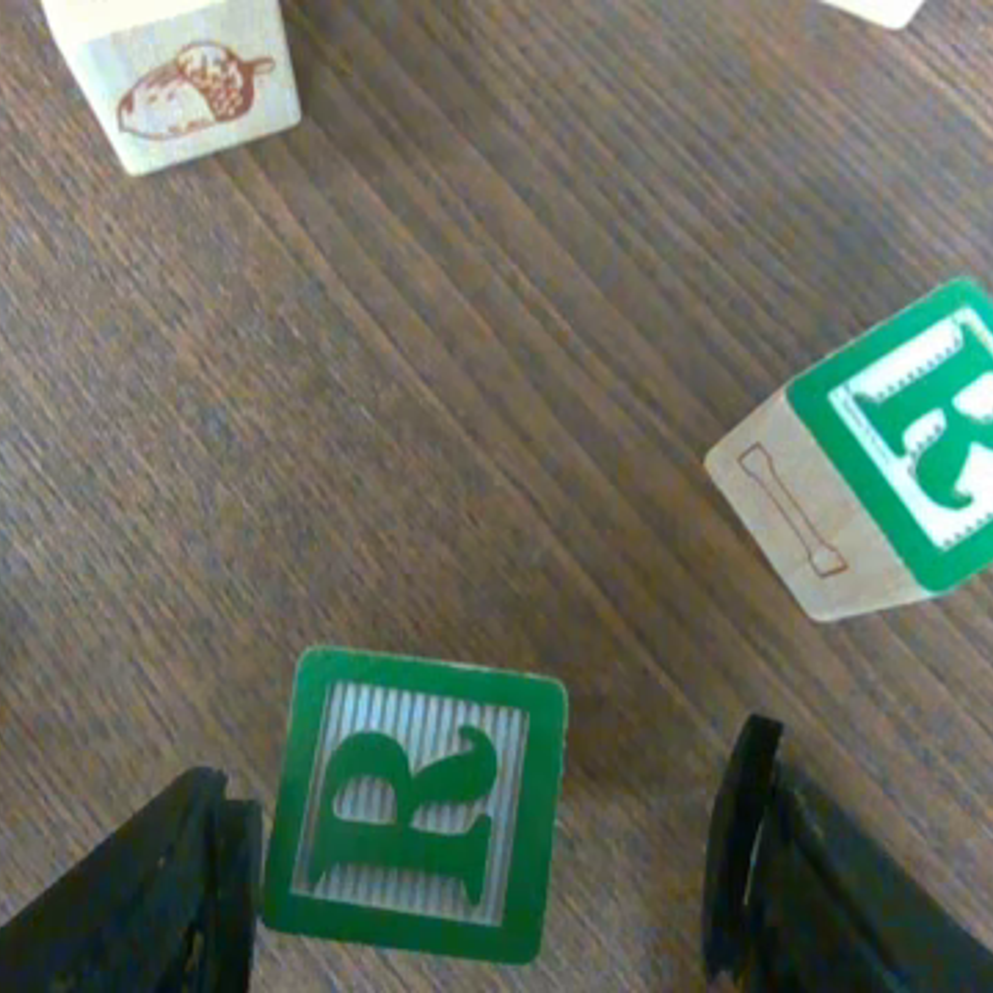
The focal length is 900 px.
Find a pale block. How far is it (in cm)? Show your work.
Pixel: (180, 67)
Endpoints: (81, 86), (296, 86)
Size in pixels = 296 - 81 = 215 px
True size ≈ 3.2 cm
Depth = focal length · true size / size in pixels = 900 · 3.2 / 215 = 13.4 cm
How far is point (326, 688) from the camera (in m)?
0.10
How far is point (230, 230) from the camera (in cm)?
14.6
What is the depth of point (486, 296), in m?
0.14
